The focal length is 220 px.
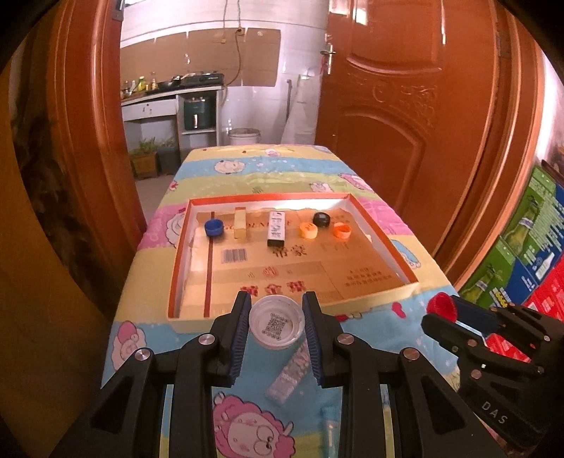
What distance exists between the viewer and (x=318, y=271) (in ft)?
0.914

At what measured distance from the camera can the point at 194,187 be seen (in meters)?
0.452

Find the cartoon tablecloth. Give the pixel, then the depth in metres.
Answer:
(148, 323), 0.203 metres

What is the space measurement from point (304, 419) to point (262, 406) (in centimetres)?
4.1

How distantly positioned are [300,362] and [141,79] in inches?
96.56

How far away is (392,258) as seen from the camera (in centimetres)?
28.8

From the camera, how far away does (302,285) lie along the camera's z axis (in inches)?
10.02

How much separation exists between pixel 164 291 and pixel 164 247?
8.5 cm

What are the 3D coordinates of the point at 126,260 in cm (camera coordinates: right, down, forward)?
(-23.8, 3.0, 27.9)

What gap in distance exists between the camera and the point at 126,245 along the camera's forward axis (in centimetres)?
28.3

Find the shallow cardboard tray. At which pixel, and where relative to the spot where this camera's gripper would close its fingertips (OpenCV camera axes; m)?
(373,299), offset (0.110, 0.034, 0.097)

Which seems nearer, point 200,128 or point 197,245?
point 197,245

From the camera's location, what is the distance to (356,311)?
0.239 metres

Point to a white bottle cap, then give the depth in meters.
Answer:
(277, 321), 0.116 meters

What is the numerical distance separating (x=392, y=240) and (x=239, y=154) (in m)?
0.507

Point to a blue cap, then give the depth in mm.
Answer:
(214, 227), 320 mm

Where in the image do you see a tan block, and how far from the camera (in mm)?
[240, 222], 323 mm

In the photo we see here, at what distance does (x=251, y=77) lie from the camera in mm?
1655

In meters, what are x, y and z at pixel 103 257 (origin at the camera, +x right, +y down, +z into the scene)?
(-0.237, 0.022, 0.225)

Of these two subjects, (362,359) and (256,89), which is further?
(256,89)

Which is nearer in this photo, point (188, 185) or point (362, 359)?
point (362, 359)

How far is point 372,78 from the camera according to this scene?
61.8 centimetres

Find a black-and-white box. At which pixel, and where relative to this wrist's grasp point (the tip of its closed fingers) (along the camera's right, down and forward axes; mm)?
(276, 229), offset (-2, -52, 195)
